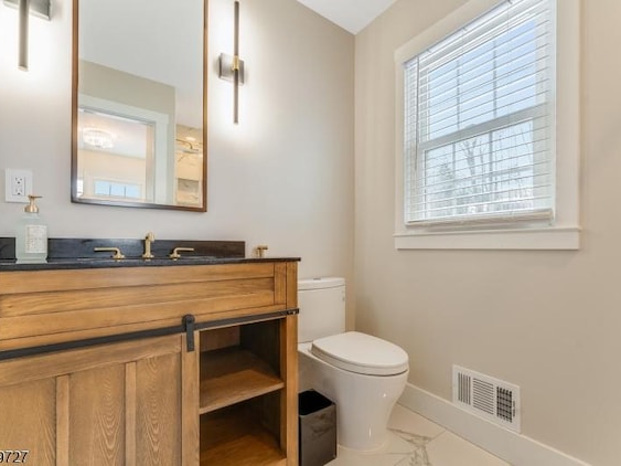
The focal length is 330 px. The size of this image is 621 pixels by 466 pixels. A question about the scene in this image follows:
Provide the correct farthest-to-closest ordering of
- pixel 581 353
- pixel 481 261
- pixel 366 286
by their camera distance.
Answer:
pixel 366 286 → pixel 481 261 → pixel 581 353

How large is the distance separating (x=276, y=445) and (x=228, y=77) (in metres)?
1.81

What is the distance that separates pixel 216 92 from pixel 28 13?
2.47ft

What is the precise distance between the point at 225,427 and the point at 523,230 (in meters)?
1.62

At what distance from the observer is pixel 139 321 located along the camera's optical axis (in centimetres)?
104

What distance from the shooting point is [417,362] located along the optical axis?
1.92 m

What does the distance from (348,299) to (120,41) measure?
1935 millimetres

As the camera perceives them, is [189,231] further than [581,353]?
Yes

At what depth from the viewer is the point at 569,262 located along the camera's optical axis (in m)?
1.30

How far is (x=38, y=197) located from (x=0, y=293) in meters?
0.50

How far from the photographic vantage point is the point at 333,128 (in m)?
2.25

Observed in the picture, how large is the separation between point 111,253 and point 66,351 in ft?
1.92

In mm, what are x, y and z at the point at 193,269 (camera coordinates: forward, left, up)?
(1151, 405, -128)

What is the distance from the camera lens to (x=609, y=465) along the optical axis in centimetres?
120

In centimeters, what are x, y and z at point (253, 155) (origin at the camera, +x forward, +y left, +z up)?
(187, 32, 44)

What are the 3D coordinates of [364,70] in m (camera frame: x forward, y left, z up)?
(2.30, -0.39, 1.16)

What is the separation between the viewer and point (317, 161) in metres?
2.15

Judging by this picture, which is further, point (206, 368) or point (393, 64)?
point (393, 64)

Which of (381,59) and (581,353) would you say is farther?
(381,59)

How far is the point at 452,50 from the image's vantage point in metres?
1.77

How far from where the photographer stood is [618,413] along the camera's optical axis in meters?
1.18

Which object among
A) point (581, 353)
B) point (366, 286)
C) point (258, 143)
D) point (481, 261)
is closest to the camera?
point (581, 353)

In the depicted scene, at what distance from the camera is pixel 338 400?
1.58m
